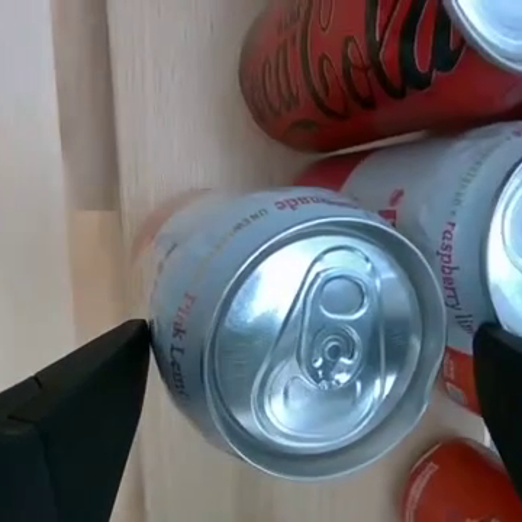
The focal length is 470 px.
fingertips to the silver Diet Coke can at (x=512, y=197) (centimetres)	5.5
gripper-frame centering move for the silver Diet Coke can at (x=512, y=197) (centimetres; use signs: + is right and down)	4.3, -3.3
